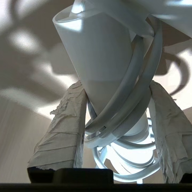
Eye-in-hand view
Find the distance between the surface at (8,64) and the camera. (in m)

0.173 m

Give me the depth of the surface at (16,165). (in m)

0.192 m

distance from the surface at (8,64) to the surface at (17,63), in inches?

0.4 in

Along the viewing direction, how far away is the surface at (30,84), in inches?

7.7 in

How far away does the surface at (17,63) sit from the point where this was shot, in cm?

17.2 cm

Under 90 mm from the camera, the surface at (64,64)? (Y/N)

N

